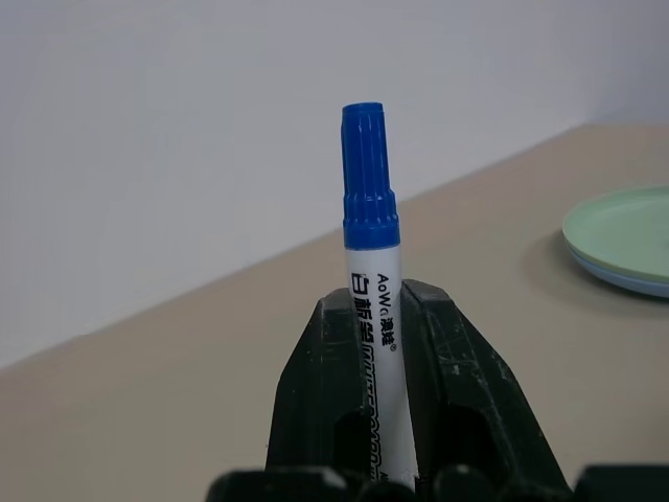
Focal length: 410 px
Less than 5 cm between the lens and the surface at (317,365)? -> No
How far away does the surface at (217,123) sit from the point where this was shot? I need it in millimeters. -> About 533 mm from the camera.
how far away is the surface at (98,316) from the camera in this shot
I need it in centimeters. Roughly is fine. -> Estimated at 55 cm.
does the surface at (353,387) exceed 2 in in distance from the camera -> Yes
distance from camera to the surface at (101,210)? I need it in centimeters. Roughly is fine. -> Around 51 cm.
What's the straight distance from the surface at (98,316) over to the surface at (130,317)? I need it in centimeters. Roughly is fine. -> Straight line: 4 cm.
